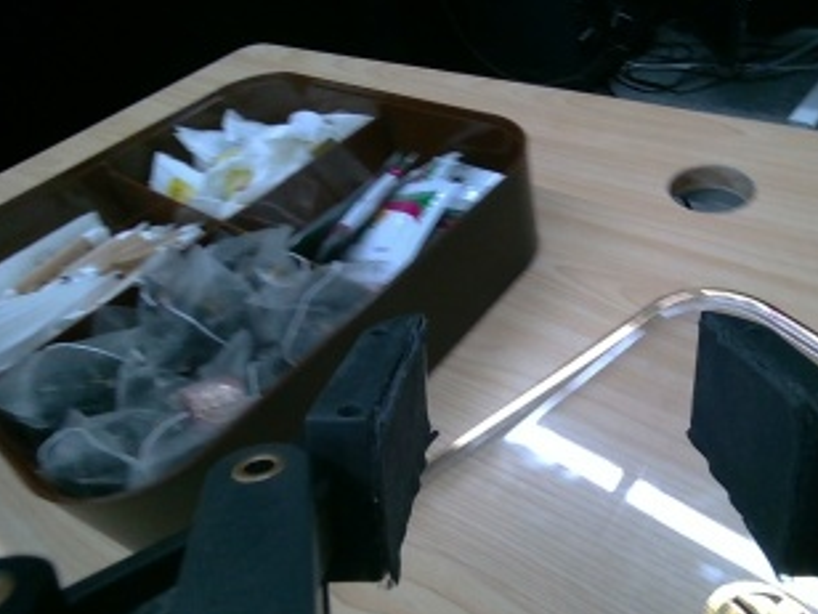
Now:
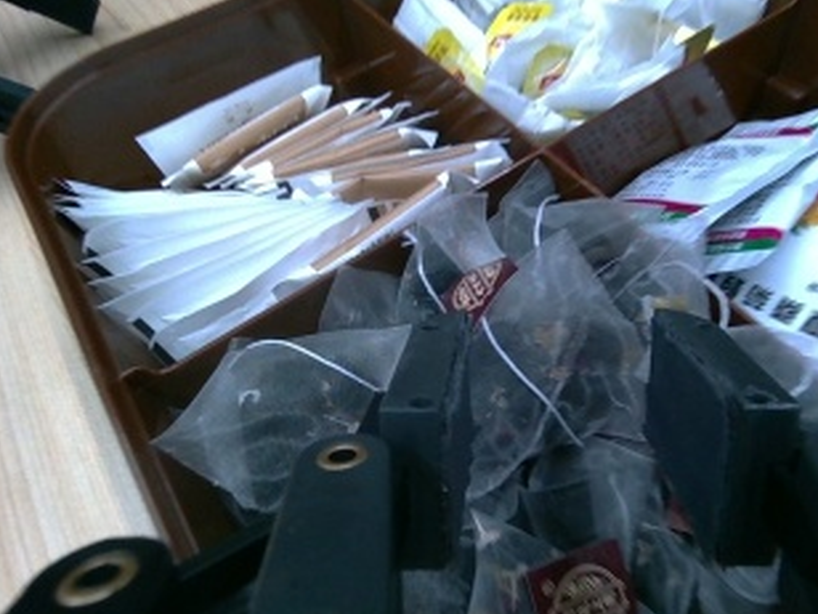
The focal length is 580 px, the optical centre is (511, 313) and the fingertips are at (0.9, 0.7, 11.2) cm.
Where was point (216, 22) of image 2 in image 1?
[19, 208]
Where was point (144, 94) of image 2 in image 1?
out of view
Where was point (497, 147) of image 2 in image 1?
[196, 227]
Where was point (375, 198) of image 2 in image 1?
[121, 269]
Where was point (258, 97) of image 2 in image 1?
[57, 245]
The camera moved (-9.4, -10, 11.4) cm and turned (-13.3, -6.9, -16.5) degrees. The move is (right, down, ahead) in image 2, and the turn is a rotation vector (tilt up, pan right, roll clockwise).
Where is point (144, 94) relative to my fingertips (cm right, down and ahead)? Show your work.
In image 1: out of view, so can't triangulate
Depth by eye ~ 20.0 cm
Right of the camera ~ -12.8 cm
Down from the camera ~ -7.6 cm
From the fingertips = (right, down, depth) - fingertips = (-12.8, -7.6, 20.0) - (0.9, 0.7, 11.2) = (-13.7, -8.3, 8.8) cm
Between the fingers? no
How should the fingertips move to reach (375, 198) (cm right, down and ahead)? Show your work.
In image 1: (121, 269)
Lens distortion: small
Without the rotation = (121, 269) rotated by (13.3, 6.9, 16.5) degrees = (240, 37)
Disparity in y = 37 - 198 = -161 px
Pixels from centre = 37 - 313 = -276 px
Depth = (focal length * move down - pixels from centre * move ahead) / disparity = (580 * (-10) - (-276) * 11.4) / (-161) = (-5800 - (-3146.4)) / (-161) = -2653.6 / (-161) = 16.5 cm
Right of the camera = (x - centre x) * depth / focal length = (375 - 511) * 16.5 / 580 = -3.9 cm
Down from the camera = (y - centre y) * depth / focal length = (198 - 313) * 16.5 / 580 = -3.3 cm
From the fingertips = (right, down, depth) - fingertips = (-3.9, -3.3, 16.5) - (0.9, 0.7, 11.2) = (-4.8, -4.0, 5.3) cm
Between the fingers? no
